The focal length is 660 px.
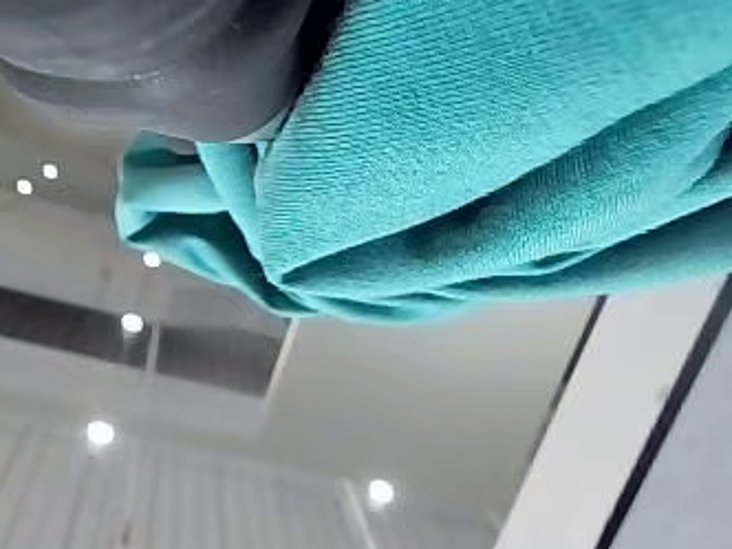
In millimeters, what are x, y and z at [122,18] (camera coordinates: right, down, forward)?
(-22, -23, 56)

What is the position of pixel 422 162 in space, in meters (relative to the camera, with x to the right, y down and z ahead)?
(0.007, -0.013, 0.079)

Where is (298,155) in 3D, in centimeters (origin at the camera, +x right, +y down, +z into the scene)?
(-0.9, -1.5, 8.3)

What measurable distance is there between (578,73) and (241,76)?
0.037 m

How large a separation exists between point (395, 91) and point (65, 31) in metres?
0.036

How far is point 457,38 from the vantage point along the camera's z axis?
0.073m

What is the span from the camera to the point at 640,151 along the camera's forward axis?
0.084m

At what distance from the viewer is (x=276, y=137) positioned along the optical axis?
86mm

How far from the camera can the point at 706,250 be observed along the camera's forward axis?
0.114m

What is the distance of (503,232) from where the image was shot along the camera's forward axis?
9.4 cm

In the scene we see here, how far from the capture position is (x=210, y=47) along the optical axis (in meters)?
0.067

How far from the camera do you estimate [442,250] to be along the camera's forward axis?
0.099 metres

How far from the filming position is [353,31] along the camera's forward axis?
0.239 ft

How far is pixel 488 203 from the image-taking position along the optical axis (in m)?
0.095
